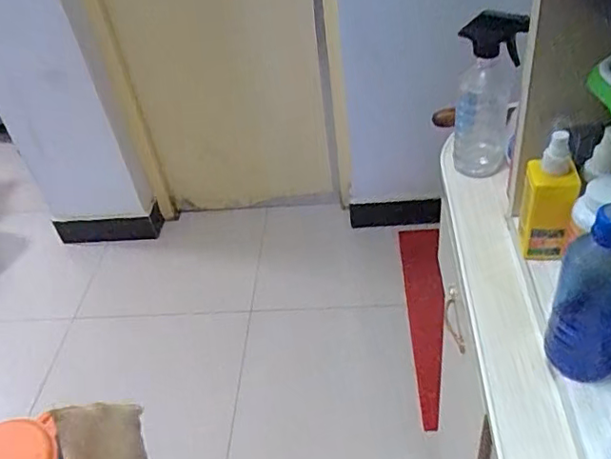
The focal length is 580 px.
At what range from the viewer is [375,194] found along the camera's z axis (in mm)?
2039

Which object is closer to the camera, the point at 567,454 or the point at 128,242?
the point at 567,454

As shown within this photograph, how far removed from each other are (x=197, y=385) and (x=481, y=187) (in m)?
1.217

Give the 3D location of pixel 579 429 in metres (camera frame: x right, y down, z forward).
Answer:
(0.243, 0.178, 0.504)

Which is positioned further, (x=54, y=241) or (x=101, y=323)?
(x=54, y=241)

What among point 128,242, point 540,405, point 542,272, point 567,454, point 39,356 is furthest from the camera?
point 128,242

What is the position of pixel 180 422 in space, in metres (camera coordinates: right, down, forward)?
(-0.356, 0.550, 1.647)

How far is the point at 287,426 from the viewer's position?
156.1 centimetres

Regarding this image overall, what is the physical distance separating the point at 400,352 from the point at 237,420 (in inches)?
19.84

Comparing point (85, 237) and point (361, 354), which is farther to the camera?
point (85, 237)

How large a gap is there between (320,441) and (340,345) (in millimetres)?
322

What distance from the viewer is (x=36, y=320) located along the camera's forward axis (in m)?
1.982

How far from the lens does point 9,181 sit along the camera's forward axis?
98.24 inches

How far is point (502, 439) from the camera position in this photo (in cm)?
56.2

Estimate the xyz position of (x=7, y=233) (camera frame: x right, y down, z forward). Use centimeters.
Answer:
(-119.0, 1.7, 232.3)

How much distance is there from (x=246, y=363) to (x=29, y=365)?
729 mm

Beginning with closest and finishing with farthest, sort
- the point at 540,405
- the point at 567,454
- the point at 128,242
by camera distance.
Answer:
the point at 567,454 → the point at 540,405 → the point at 128,242

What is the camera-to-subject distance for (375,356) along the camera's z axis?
67.09 inches

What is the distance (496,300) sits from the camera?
0.675 meters

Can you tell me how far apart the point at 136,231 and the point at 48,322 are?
0.432m

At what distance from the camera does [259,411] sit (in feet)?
5.291

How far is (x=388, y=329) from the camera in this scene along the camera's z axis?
1.749 meters

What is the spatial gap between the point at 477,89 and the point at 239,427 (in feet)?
3.818
